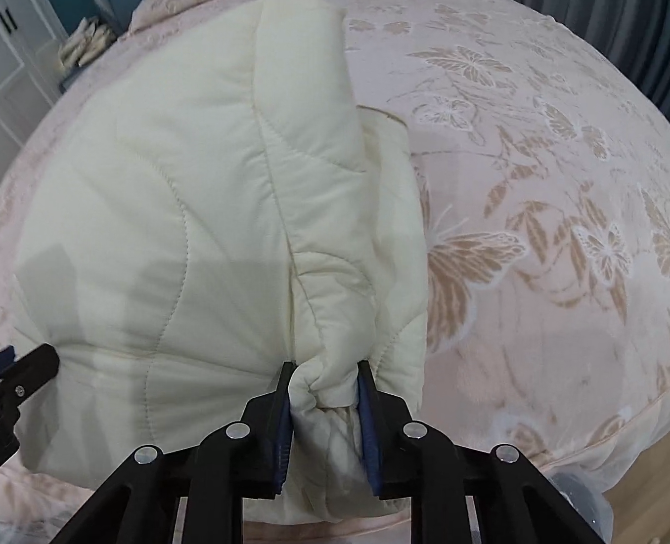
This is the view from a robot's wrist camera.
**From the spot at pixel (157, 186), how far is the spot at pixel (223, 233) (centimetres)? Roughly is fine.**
~3 centimetres

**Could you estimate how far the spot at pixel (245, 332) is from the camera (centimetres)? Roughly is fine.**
Looks like 11 centimetres.

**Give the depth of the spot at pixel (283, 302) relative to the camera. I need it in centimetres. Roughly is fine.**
About 11 centimetres from the camera.

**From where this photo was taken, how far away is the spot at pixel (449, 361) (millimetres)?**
Approximately 158 millimetres.

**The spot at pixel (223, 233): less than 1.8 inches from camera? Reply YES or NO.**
NO

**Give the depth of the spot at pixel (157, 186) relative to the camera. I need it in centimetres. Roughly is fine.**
10 centimetres, roughly.

